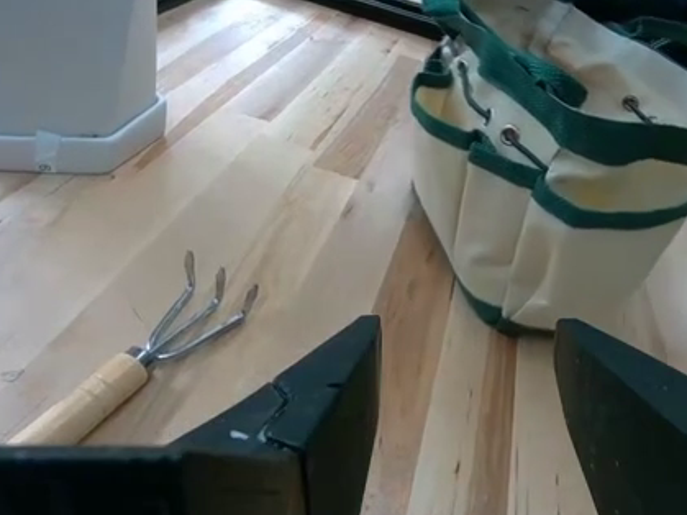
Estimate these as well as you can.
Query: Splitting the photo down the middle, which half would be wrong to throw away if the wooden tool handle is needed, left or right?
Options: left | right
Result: left
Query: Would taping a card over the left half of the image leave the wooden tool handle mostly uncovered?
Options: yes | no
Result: no
